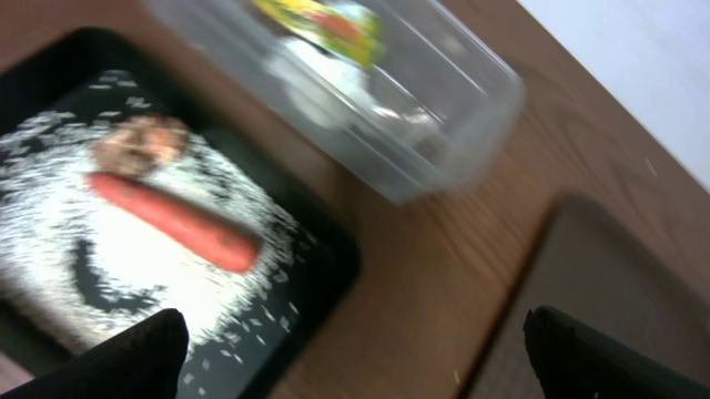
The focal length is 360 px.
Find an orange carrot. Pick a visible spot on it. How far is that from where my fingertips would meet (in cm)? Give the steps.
Where the fingertips would meet: at (353, 328), depth ≈ 9.5 cm
Orange carrot: at (193, 227), depth ≈ 25.4 cm
Forward = object depth − fingertip depth = 25.4 − 9.5 = 15.9 cm
Right of the fingertips ≈ -11.5 cm
Down from the fingertips ≈ -1.5 cm
Distance = √(forward² + right² + down²) = √(15.9² + (-11.5)² + (-1.5)²) = 19.7 cm
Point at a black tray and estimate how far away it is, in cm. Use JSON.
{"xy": [42, 83], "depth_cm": 25.4}
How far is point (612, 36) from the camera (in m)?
0.437
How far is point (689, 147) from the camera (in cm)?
48.4
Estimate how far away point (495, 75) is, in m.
0.306
